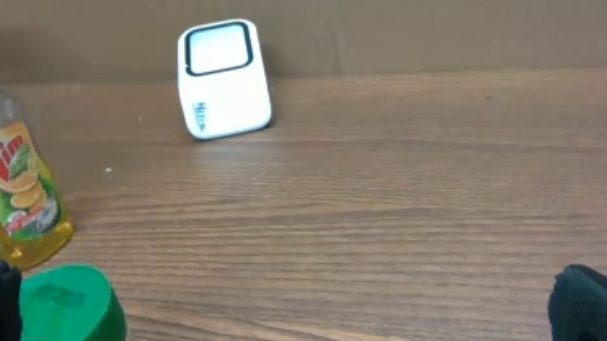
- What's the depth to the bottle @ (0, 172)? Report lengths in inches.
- 14.9 in.
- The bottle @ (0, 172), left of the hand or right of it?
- Left.
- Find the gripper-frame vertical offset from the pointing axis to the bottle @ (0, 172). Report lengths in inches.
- Down by 5.3 in.
